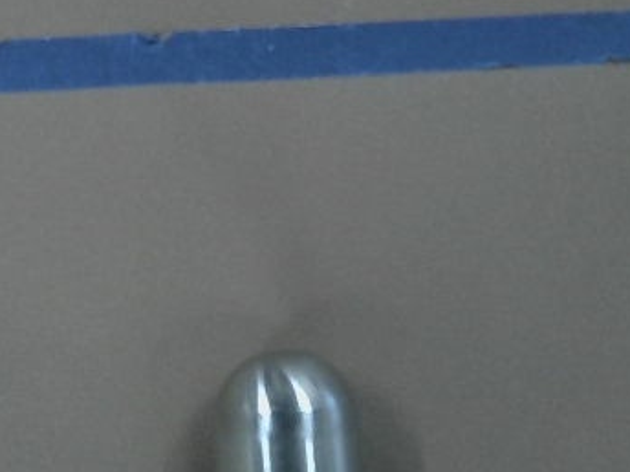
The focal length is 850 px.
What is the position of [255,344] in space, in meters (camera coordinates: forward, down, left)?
(0.158, 0.020, 0.011)

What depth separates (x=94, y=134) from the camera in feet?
0.512

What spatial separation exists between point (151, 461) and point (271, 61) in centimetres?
7.8

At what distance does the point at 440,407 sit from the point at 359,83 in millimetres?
62

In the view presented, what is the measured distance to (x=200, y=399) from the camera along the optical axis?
0.512 ft

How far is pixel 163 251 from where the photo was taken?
15.7cm

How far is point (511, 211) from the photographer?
164 mm

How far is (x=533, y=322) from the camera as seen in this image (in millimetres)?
163

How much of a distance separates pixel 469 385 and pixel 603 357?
0.026 m

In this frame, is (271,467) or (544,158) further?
(544,158)

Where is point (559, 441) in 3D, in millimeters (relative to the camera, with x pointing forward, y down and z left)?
(163, 39, -46)

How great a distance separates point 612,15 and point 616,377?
0.069 metres

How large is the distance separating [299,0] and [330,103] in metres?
0.020

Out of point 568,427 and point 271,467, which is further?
point 568,427

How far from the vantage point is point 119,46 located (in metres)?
0.157

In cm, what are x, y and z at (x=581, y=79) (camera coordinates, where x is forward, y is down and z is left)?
(16.6, -3.0, -5.0)

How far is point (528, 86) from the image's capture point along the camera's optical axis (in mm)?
165

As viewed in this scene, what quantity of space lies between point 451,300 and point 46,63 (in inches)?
3.45

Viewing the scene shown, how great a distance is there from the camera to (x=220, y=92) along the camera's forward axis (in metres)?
0.159

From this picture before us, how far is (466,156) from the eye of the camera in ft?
0.536
